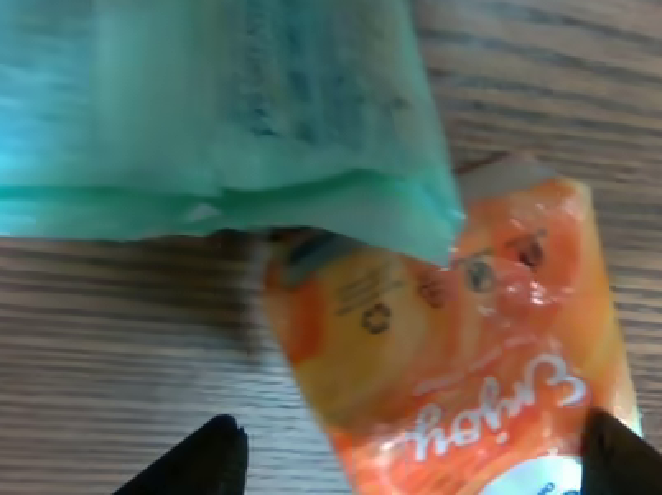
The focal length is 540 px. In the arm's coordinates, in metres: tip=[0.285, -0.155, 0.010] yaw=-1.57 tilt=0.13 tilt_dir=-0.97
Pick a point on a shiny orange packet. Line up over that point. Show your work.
Shiny orange packet: pixel (453, 388)
Going straight down, the gripper lands at: (401, 445)
Gap right in the picture: about 0.006 m
Gap up in the picture: about 0.020 m
Picture right, in the arm's axes = (cos(yaw), sin(yaw)) = (cos(-1.57), sin(-1.57)) = (0.001, -1.000)
Picture up, in the arm's axes = (-sin(yaw), cos(yaw)) = (1.000, 0.001)
Move = gap right * picture right + gap up * picture up = 0.006 * (0.001, -1.000) + 0.020 * (1.000, 0.001) = (0.020, -0.006) m
New position = tip + move = (0.285, -0.155) + (0.020, -0.006) = (0.305, -0.161) m
Length of the move = sqrt(0.020^2 + (-0.006)^2) = 0.021 m
Lined up before moving (within 0.02 m)? 0.021 >= 0.02, so no
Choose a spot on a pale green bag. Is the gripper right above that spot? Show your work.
Pale green bag: pixel (160, 92)
Going straight down, the gripper lands at: (401, 445)
Gap right in the picture: about -0.030 m
Gap up in the picture: about 0.061 m
Picture right, in the arm's axes = (cos(yaw), sin(yaw)) = (cos(-1.57), sin(-1.57)) = (0.001, -1.000)
Picture up, in the arm's axes = (-sin(yaw), cos(yaw)) = (1.000, 0.001)
Move = gap right * picture right + gap up * picture up = -0.030 * (0.001, -1.000) + 0.061 * (1.000, 0.001) = (0.061, 0.030) m
New position = tip + move = (0.285, -0.155) + (0.061, 0.030) = (0.346, -0.125) m
Length of the move = sqrt(0.061^2 + 0.030^2) = 0.068 m
Lined up (within 0.02 m)? 0.068 >= 0.02, so no
